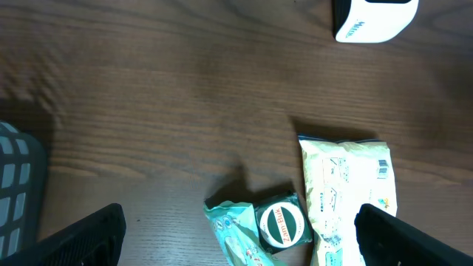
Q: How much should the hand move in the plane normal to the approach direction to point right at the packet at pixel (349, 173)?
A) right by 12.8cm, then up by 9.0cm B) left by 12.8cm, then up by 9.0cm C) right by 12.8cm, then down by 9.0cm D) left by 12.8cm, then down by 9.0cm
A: C
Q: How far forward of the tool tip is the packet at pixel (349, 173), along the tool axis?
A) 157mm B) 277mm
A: A
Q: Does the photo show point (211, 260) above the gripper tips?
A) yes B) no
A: B
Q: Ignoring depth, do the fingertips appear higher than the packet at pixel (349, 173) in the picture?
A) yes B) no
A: B
